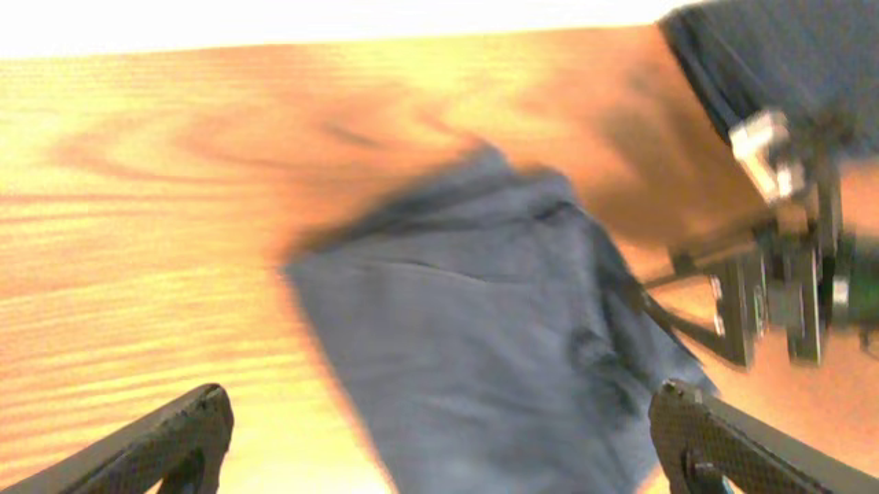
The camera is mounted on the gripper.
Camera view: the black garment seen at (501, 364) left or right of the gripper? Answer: Should be right.
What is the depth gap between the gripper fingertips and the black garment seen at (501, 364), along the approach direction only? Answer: 21.1 cm.
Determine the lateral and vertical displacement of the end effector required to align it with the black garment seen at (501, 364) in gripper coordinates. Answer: You'd move 4.8 cm to the right and 17.0 cm down.
